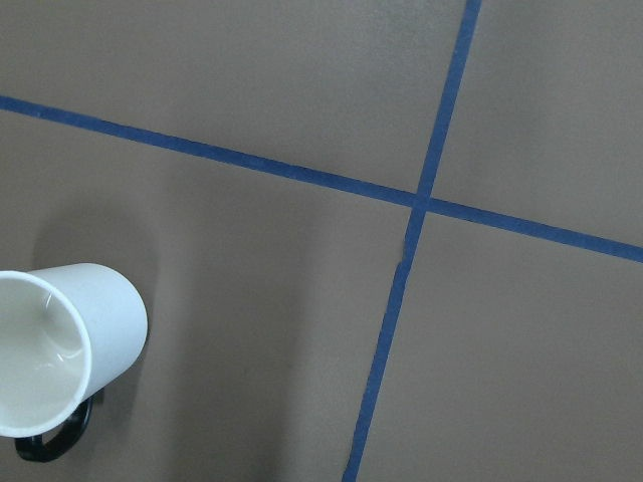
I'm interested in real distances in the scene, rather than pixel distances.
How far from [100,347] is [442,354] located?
227 mm

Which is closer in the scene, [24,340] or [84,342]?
[84,342]

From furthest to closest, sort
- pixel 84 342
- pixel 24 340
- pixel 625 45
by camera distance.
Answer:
pixel 24 340 → pixel 625 45 → pixel 84 342

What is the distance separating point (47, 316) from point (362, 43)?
307 mm

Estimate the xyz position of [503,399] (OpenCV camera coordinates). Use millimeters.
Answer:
(129, 114, 331)

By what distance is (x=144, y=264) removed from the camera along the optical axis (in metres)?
0.345

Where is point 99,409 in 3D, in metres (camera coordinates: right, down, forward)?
(-0.170, 0.130, 0.354)

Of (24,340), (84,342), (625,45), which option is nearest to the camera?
(84,342)

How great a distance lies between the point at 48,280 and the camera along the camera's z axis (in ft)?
0.901

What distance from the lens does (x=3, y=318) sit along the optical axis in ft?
1.031

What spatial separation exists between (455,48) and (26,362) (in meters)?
0.369

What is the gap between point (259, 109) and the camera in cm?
33.1

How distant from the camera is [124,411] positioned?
353mm

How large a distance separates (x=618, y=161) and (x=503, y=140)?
7.8 centimetres

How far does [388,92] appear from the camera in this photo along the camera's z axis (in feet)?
1.063

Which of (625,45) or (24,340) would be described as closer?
(625,45)

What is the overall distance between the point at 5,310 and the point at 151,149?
14.7 cm

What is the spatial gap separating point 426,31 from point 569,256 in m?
0.184

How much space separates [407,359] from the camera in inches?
13.17

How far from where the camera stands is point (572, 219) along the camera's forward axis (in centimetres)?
32.0

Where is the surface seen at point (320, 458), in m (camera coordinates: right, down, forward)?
(-0.001, 0.162, 0.343)

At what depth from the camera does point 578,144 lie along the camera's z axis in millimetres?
317

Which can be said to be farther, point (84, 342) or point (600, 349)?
point (600, 349)
